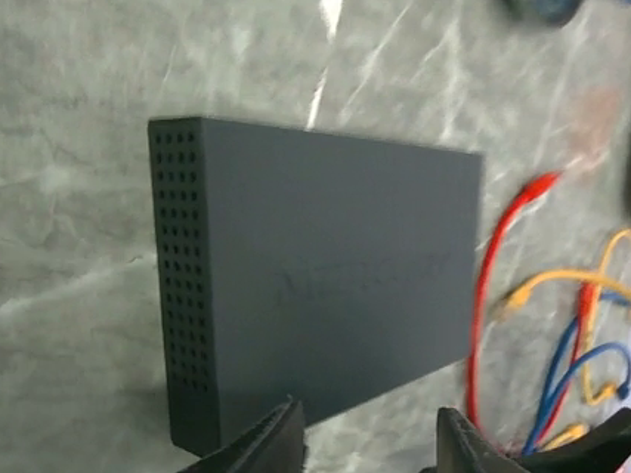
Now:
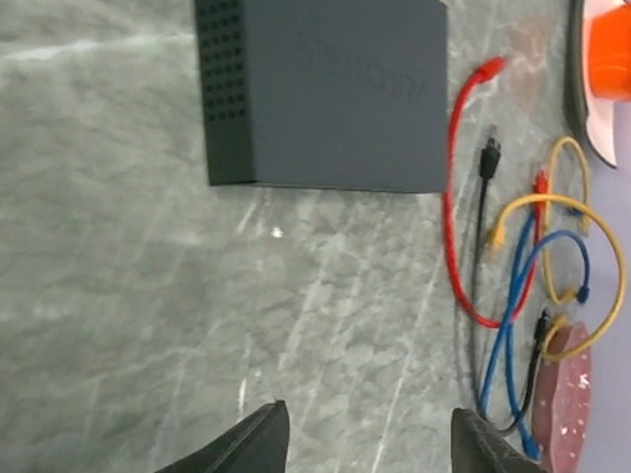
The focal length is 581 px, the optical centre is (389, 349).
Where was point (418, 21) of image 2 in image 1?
[452, 179]
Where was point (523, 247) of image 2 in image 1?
[559, 360]
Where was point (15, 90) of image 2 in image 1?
out of view
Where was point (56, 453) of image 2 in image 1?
out of view
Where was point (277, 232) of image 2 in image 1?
hidden
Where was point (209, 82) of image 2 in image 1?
[176, 309]
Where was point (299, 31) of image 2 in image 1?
[291, 245]
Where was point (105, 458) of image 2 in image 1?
out of view
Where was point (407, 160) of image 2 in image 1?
[422, 338]
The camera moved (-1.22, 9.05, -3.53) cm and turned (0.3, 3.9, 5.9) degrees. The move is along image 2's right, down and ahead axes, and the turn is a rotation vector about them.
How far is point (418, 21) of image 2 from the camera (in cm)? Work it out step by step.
Same point in image 1: (452, 179)
Lens distortion: small
Without the rotation = (452, 179) rotated by (-0.3, -3.9, -5.9) degrees = (395, 179)
Shift in y = 179 - 21 = 158 px
Pixels from centre = 179 - 349 = -170 px
Depth = (focal length * move down - pixels from centre * move ahead) / shift = (581 * 9.05 - (-170) * (-3.53)) / 158 = (5258.05 - 600.1) / 158 = 4657.95 / 158 = 29.5 cm
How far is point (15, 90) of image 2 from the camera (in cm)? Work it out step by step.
Same point in image 1: out of view, so can't triangulate
Estimated depth: about 15.5 cm
